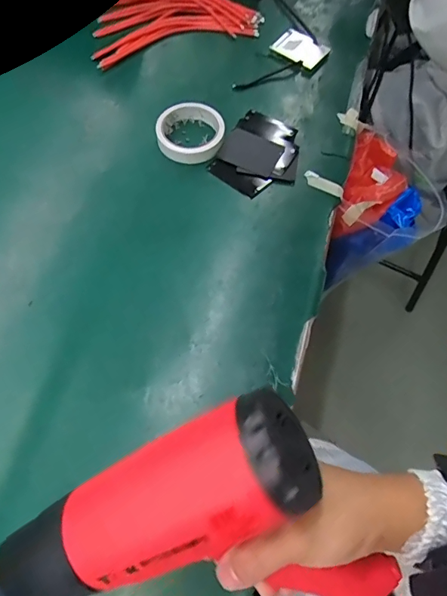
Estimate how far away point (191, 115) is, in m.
0.582
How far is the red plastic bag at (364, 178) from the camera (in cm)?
62.6
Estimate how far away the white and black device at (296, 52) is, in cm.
68.0
